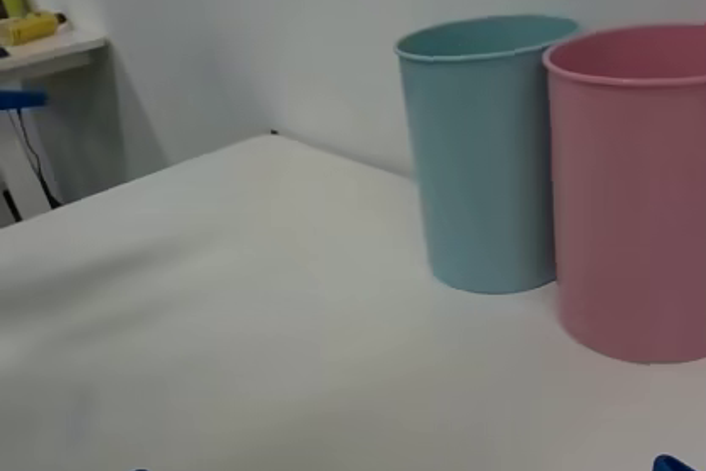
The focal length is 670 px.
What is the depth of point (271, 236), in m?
0.803
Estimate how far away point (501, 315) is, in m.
0.600
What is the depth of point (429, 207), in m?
0.634
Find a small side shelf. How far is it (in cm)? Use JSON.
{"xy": [39, 48], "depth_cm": 163.3}
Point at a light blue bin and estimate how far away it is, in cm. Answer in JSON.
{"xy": [490, 155], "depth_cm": 55.6}
